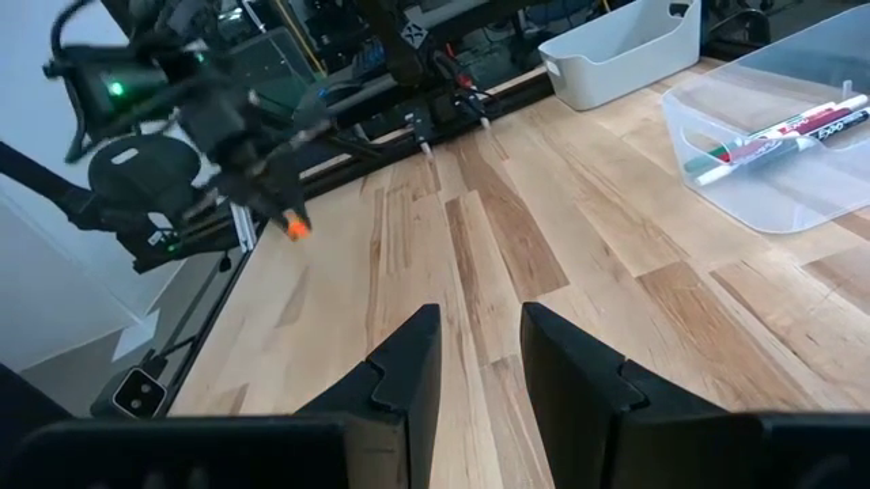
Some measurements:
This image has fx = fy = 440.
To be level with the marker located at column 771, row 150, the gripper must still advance 283 mm.
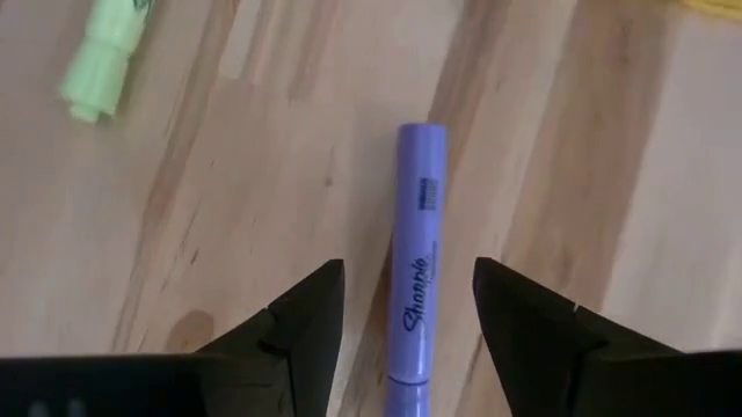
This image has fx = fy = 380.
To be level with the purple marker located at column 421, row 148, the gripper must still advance 39 mm.
